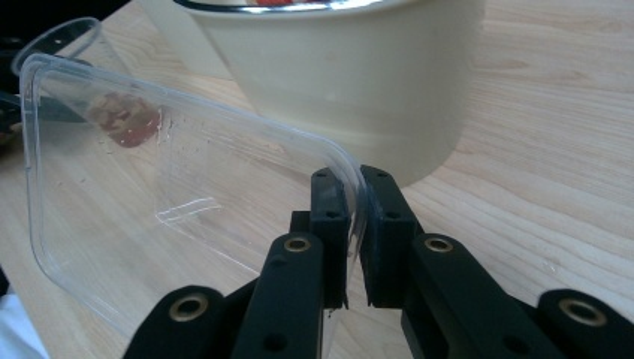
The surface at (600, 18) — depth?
roughly 0.251 m
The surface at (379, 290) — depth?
roughly 0.081 m
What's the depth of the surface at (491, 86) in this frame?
roughly 0.241 m
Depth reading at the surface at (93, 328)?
roughly 0.206 m
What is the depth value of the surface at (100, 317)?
roughly 0.208 m
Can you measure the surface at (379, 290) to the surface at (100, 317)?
roughly 0.210 m
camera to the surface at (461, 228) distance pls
roughly 0.187 m
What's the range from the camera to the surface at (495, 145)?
roughly 0.212 m
